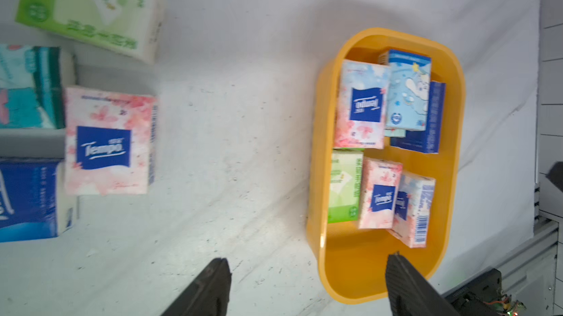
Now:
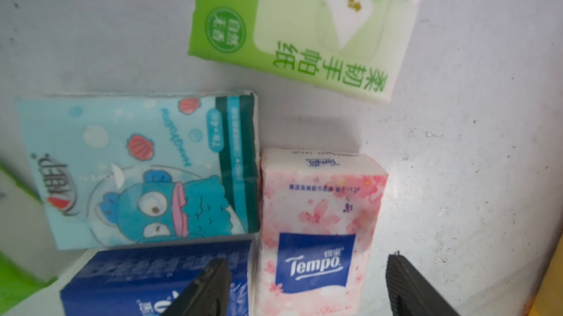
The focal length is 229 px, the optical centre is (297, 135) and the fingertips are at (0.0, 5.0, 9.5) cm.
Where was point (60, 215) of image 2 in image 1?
out of view
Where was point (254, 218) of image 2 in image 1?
[61, 118]
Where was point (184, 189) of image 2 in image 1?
[7, 93]
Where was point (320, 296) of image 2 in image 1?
[110, 173]
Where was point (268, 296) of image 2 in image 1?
[71, 172]
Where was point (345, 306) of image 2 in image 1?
[132, 183]
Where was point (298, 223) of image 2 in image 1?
[89, 119]
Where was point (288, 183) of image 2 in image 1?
[81, 95]
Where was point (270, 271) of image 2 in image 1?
[72, 153]
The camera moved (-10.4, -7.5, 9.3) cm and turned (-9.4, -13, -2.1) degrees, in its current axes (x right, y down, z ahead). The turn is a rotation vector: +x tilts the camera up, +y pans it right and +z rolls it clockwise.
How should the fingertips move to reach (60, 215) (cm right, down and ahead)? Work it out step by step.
Same point in image 1: out of view, so can't triangulate
Depth: about 7.8 cm
Right of the camera: about -8.2 cm
Down from the camera: about 2.6 cm
Offset = (right, down, depth) - fingertips = (-8.2, 2.6, 7.8) - (0.0, 5.0, 9.5) = (-8.2, -2.4, -1.7) cm
Between the fingers? no
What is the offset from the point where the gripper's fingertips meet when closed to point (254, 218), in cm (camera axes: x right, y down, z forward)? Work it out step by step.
Same point in image 1: (61, 118)
Lens distortion: small
Without the rotation = (61, 118) rotated by (9.4, 13, 2.1) degrees = (146, 79)
Parallax in y = 79 - 218 = -139 px
Pixels from centre = 79 - 135 = -56 px
Depth = (focal length * move down - pixels from centre * move ahead) / parallax = (229 * (-7.5) - (-56) * 9.3) / (-139) = (-1717.5 - (-520.8)) / (-139) = -1196.7 / (-139) = 8.6 cm
Right of the camera: about -1.6 cm
Down from the camera: about 2.9 cm
Offset = (right, down, depth) - fingertips = (-1.6, 2.9, 8.6) - (0.0, 5.0, 9.5) = (-1.6, -2.1, -0.9) cm
Between the fingers? no
